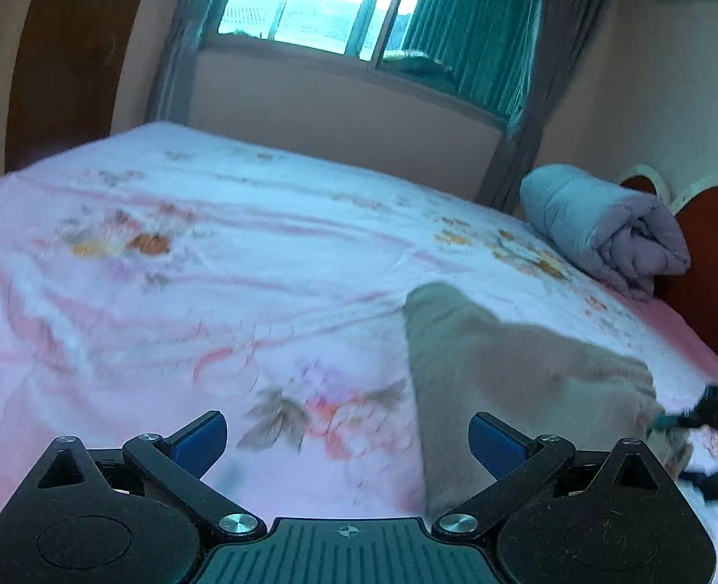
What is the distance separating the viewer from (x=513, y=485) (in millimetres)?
71

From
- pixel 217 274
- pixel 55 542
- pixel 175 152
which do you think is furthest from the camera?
pixel 175 152

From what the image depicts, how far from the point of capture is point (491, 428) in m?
0.12

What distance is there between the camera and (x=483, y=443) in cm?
12.2

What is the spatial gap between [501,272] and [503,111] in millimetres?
1538

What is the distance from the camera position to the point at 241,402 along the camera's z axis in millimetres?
231

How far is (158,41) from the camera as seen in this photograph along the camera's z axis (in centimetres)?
128.2

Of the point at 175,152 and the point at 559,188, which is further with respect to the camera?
the point at 559,188

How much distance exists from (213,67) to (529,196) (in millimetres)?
1529

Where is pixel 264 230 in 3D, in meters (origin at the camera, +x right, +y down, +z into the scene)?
(-0.133, -0.088, 0.512)

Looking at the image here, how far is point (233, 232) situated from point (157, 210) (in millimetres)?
136

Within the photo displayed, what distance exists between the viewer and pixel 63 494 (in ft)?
0.17

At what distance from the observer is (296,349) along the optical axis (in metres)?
0.30

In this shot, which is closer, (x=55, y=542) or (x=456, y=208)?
(x=55, y=542)

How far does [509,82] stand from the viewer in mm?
1699

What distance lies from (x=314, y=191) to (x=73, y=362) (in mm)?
654

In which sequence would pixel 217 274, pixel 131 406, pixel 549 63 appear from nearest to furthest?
1. pixel 131 406
2. pixel 217 274
3. pixel 549 63

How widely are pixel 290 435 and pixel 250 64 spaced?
177.9 centimetres

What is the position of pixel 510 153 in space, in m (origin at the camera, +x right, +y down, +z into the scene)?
(0.794, -0.739, 1.738)

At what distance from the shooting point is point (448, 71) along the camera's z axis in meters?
1.73

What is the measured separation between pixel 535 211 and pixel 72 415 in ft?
4.88

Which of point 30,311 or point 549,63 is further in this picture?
point 549,63

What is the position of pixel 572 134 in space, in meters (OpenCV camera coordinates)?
(1.235, -0.932, 1.752)
